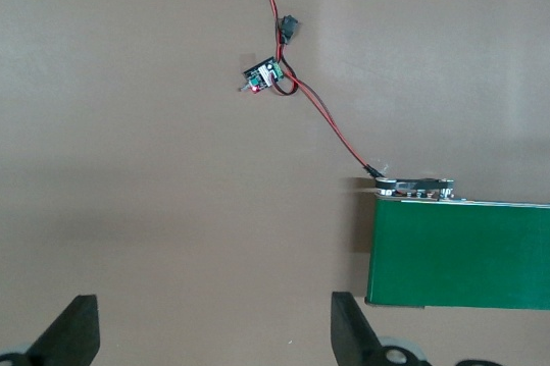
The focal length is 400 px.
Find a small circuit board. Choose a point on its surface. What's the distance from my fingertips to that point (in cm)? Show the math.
Where the fingertips would meet: pixel (217, 302), depth ≈ 16.4 cm
Small circuit board: pixel (266, 72), depth ≈ 56.6 cm
Ahead = object depth − fingertip depth = 56.6 − 16.4 = 40.2 cm
Right of the fingertips ≈ 4.6 cm
Down from the fingertips ≈ -17.7 cm
Distance = √(ahead² + right² + down²) = √(40.2² + 4.6² + (-17.7)²) = 44.2 cm
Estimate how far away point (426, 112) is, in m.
0.590
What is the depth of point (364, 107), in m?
0.587
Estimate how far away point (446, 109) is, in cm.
59.0
